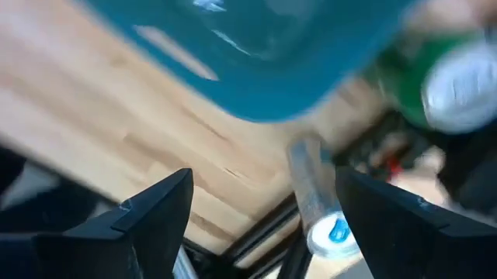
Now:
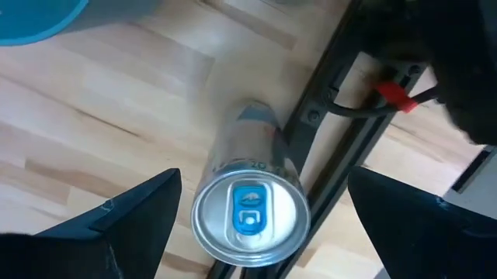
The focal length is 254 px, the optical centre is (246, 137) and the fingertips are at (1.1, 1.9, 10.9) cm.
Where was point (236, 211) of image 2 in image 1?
[335, 232]
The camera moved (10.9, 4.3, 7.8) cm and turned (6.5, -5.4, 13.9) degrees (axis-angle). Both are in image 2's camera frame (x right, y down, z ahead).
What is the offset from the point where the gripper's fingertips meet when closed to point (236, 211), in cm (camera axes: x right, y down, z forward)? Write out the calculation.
In image 1: (335, 232)
Lens distortion: small
Without the rotation = (335, 232) rotated by (-6.5, 5.4, -13.9) degrees = (394, 241)
Parallax in x = 394 - 236 = 158 px
Pixels from centre = 394 - 246 = 148 px
Depth = (focal length * move right - pixels from centre * move ahead) / parallax = (254 * 10.9 - 148 * 7.8) / 158 = (2768.6 - 1154.4) / 158 = 1614.2 / 158 = 10.2 cm
Right of the camera = (x - centre x) * depth / focal length = (236 - 246) * 10.2 / 254 = -0.4 cm
Down from the camera = (y - centre y) * depth / focal length = (211 - 137) * 10.2 / 254 = 3.0 cm
Offset = (right, down, depth) - fingertips = (-0.4, 3.0, 10.2) - (1.1, 1.9, 10.9) = (-1.5, 1.1, -0.7) cm
Between the fingers? yes
